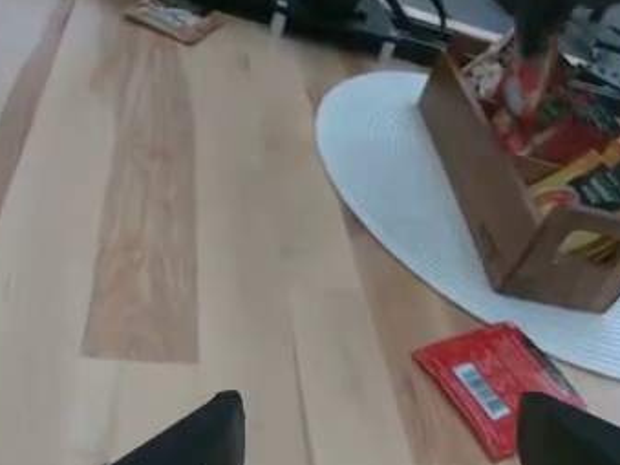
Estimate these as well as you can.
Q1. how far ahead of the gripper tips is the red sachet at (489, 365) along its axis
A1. The red sachet at (489, 365): 17.0 cm.

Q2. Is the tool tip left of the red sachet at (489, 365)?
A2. Yes.

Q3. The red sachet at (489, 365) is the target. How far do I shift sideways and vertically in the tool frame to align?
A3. The gripper should go 7.0 cm to the right and 7.1 cm down.

